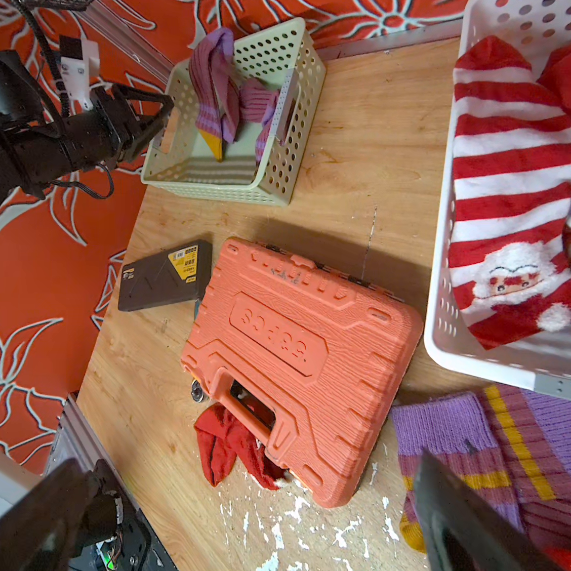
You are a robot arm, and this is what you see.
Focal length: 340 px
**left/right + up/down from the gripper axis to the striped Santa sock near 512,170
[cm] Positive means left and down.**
(-18.9, -4.5)

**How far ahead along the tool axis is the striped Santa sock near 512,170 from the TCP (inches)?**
7.6

